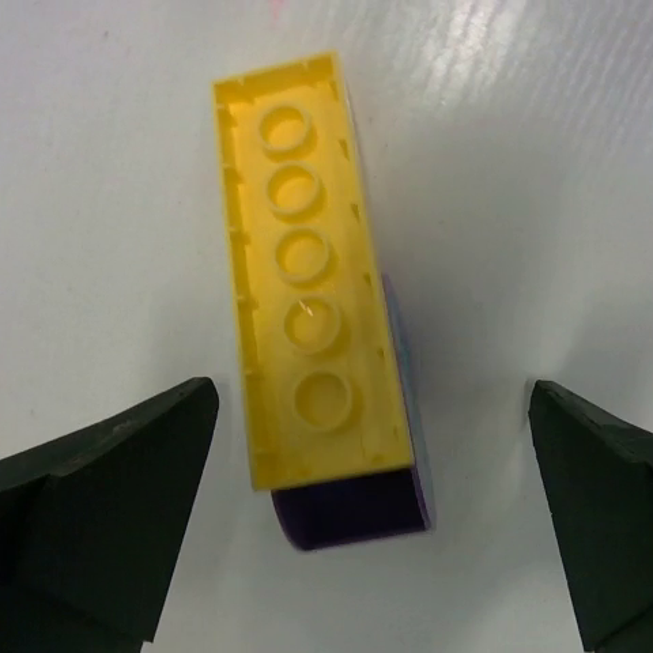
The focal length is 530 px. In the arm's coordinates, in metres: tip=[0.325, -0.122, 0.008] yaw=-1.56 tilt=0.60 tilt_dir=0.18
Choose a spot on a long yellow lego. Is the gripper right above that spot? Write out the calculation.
Long yellow lego: pixel (325, 411)
Going straight down, the gripper lands at: (370, 392)
Error right in the picture ≈ -0.003 m
Error up in the picture ≈ 0.011 m, after correcting for the viewing angle (in raw pixels, the point is below the landing spot)
Picture right, in the arm's axes = (cos(yaw), sin(yaw)) = (cos(-1.56), sin(-1.56)) = (0.011, -1.000)
Picture up, in the arm's axes = (-sin(yaw), cos(yaw)) = (1.000, 0.011)
Move = error right * picture right + error up * picture up = -0.003 * (0.011, -1.000) + 0.011 * (1.000, 0.011) = (0.011, 0.003) m
Goal = tip + move = (0.325, -0.122) + (0.011, 0.003) = (0.336, -0.119) m
Length of the move = sqrt(0.011^2 + 0.003^2) = 0.011 m
Lined up (within 0.02 m)? 0.011 < 0.02, so yes
